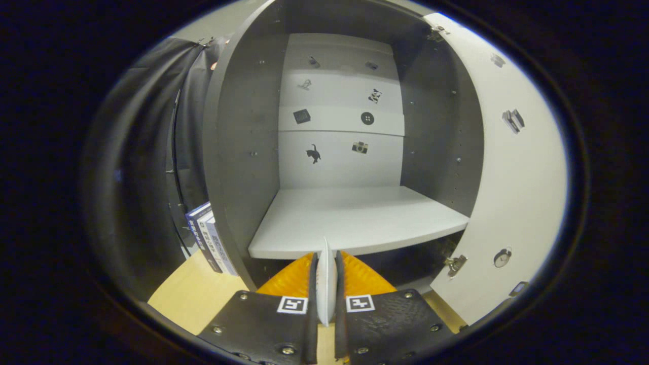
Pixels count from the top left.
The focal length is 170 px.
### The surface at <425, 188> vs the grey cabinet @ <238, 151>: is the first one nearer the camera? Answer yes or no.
no

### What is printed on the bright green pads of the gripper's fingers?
The gripper's finger pads are orange-yellow rather than green.

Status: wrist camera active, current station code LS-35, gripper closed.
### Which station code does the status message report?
Station code LS-35

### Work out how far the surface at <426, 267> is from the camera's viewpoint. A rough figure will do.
about 306 mm

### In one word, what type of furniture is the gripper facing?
Cabinet

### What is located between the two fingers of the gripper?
A thin white object seen edge-on

